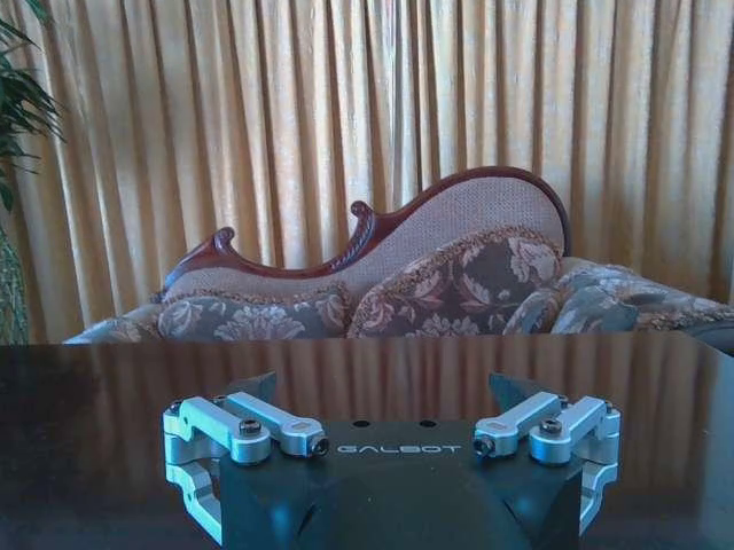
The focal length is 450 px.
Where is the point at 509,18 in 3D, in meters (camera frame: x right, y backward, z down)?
(0.702, -2.120, -1.235)

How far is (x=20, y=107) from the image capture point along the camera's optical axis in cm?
187.2

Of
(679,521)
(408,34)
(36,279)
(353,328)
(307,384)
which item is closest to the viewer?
(679,521)

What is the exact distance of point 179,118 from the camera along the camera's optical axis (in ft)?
7.49

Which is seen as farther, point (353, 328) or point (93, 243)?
point (93, 243)

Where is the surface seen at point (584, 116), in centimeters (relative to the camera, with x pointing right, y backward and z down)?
(107.7, -216.2, -78.5)

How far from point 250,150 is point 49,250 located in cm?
125.4

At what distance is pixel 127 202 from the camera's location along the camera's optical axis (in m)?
2.38

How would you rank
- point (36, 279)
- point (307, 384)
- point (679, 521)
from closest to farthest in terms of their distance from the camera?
point (679, 521), point (307, 384), point (36, 279)

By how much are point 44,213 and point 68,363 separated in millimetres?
2299

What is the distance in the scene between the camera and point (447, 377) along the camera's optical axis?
49.1 cm

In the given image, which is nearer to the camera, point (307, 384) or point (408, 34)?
point (307, 384)

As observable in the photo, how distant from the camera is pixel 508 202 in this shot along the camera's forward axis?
5.492 feet

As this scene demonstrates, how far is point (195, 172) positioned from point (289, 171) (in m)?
0.51

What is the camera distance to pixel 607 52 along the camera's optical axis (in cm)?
210.0

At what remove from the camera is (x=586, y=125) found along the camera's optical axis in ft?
7.12

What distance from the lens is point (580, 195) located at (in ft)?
7.33

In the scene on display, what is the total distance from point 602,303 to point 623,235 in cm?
148.0

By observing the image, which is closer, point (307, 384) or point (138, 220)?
point (307, 384)

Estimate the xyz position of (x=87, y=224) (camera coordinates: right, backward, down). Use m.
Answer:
(-1.487, -2.415, -0.293)

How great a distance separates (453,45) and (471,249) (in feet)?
3.97

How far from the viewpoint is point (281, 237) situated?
2366 mm

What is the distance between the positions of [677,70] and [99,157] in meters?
2.90
